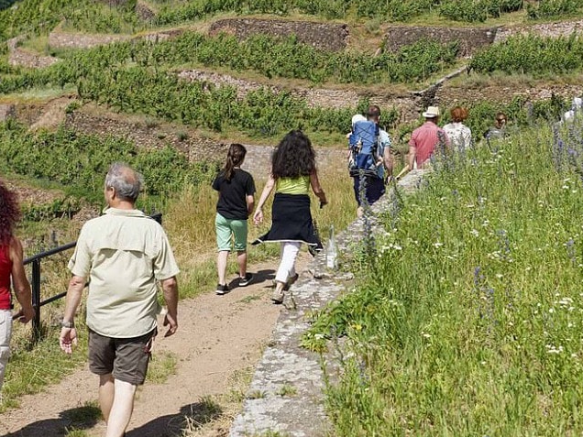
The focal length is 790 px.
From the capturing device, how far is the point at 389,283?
448 cm

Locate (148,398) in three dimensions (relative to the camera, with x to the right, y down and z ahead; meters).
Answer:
(-1.11, 1.40, 6.08)

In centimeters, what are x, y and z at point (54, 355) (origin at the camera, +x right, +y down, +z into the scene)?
(-208, 121, 695)

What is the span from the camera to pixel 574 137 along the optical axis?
675 centimetres

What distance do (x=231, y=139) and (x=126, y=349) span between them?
76.0 ft

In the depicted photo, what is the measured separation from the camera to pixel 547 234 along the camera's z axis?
4628 mm

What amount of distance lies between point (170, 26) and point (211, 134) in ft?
38.0

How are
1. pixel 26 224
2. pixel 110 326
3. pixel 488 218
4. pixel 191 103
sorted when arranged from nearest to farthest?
pixel 110 326 → pixel 488 218 → pixel 26 224 → pixel 191 103

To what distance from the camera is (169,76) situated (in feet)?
106

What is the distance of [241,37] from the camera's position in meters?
33.5

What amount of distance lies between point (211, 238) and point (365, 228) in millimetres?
8032

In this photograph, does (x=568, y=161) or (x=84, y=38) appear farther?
(x=84, y=38)

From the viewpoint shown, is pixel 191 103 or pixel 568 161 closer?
pixel 568 161

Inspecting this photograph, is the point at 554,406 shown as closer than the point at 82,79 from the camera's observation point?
Yes

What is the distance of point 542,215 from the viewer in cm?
531

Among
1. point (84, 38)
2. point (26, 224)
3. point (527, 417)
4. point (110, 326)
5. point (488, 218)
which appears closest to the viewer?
point (527, 417)

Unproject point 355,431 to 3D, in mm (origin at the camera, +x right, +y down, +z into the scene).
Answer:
(252, 846, 3088)

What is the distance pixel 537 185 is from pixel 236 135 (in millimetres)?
22152

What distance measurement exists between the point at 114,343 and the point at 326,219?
7491 mm

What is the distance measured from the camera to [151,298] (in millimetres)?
4667

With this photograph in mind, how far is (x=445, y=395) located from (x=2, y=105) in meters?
35.7

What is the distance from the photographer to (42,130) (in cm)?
3214

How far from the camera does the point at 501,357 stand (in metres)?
3.40
